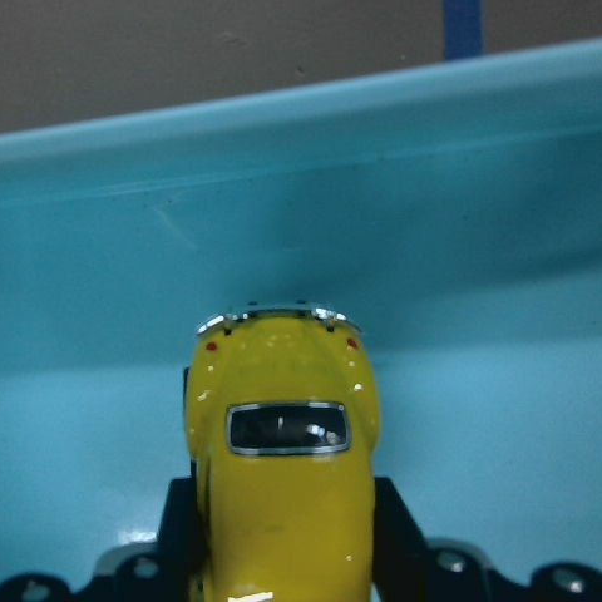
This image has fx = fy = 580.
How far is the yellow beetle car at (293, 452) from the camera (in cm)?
14.4
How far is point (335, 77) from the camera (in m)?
0.167
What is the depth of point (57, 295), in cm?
19.6
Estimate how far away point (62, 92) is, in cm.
18.5
